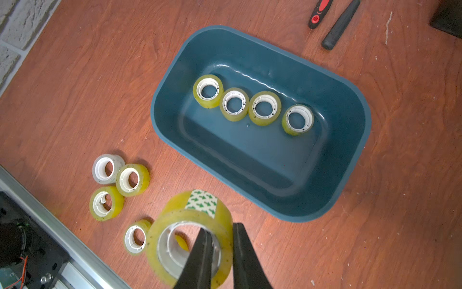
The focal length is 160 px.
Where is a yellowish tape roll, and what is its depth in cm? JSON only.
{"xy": [129, 191], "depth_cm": 25.4}
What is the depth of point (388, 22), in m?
0.253
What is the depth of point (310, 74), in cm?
20.0
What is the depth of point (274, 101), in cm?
24.0
